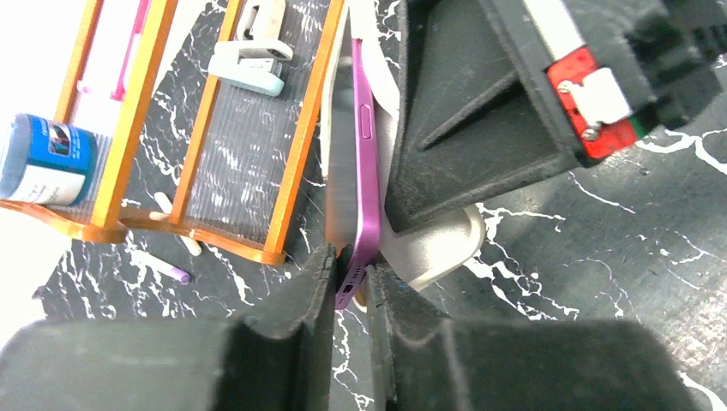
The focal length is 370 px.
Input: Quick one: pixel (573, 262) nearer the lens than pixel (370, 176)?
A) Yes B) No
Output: B
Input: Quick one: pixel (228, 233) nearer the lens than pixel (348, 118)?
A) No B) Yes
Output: A
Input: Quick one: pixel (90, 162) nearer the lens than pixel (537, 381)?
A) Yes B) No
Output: B
